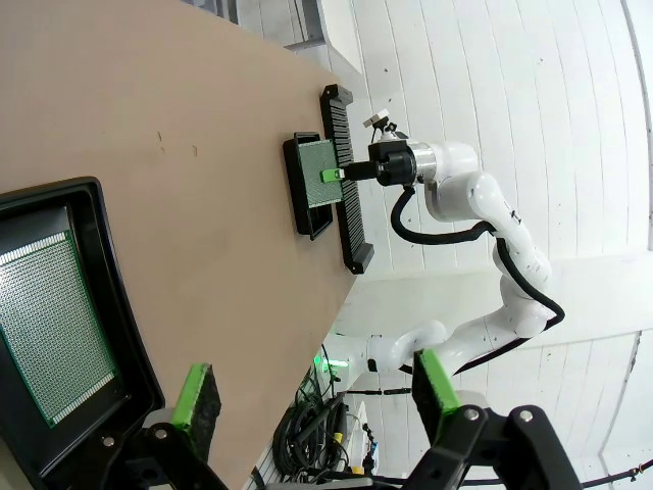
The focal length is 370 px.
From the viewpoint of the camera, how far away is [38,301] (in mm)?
191

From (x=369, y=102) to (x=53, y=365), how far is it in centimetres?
202.7

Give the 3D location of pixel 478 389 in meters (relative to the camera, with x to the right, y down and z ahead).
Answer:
(1.027, 0.944, 2.244)

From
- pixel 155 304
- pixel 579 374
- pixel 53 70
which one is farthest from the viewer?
pixel 579 374

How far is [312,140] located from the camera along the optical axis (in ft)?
2.224

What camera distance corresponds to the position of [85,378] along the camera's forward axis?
221 millimetres

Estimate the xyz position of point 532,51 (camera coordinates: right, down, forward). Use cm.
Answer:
(114.8, -110.9, 162.9)

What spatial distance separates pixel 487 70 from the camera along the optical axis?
173.7 centimetres

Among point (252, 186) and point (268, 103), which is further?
point (268, 103)

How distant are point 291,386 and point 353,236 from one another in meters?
0.493

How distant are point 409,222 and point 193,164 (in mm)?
1813

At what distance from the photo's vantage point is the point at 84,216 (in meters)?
0.223

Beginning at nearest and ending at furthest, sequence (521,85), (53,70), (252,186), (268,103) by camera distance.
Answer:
(53,70) < (252,186) < (268,103) < (521,85)

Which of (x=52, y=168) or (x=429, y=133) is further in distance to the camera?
(x=429, y=133)

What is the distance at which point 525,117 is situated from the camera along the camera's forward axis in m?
1.751

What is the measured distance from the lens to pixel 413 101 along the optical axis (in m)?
1.895

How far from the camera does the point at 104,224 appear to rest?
0.740ft

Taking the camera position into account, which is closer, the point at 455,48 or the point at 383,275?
the point at 455,48

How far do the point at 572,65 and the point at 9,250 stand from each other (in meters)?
2.370

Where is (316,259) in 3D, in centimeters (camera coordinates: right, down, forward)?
(-1.9, 1.9, 73.6)

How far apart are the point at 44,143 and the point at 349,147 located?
2.814 ft

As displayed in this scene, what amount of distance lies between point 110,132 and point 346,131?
79.0 cm

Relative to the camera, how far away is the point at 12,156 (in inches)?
6.80
